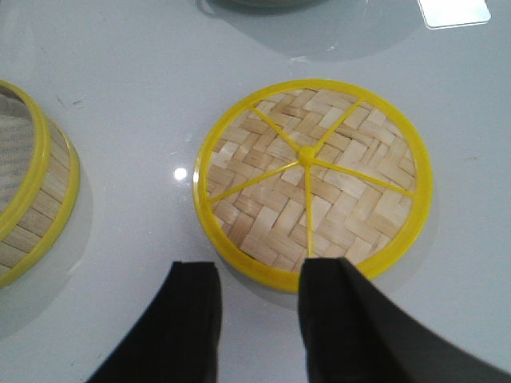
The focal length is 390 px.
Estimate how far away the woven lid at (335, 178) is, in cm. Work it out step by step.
True size ≈ 21.5 cm
Edge pixels: (196, 203), (428, 162)
Apparent size = √((428 − 196)² + (203 − 162)²) = 236 px
Depth = focal length × true size / apparent size = 390 × 21.5 / 236 = 35.5 cm
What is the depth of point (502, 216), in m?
0.349
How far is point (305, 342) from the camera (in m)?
0.094
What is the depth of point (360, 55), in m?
0.449
